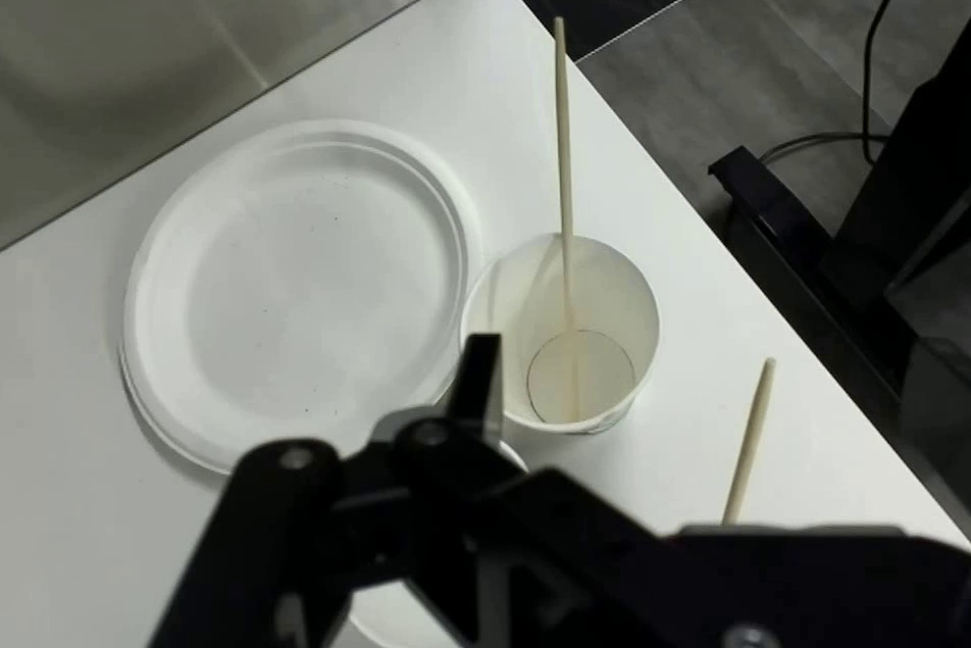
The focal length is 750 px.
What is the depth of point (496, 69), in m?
0.508
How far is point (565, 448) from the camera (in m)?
0.414
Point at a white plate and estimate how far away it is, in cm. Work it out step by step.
Location: (307, 261)
Opposite edges: (125, 317), (477, 265)
Size in pixels = √((477 − 125)² + (317 − 265)²) = 356 px
Physical size ≈ 21.7 cm
Distance = focal length × physical size / size in pixels = 750 × 21.7 / 356 = 45.7 cm
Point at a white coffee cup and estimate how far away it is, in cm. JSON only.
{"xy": [516, 297], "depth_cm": 36.3}
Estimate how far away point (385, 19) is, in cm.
53.2
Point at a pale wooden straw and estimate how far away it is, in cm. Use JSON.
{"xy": [770, 363], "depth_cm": 39.7}
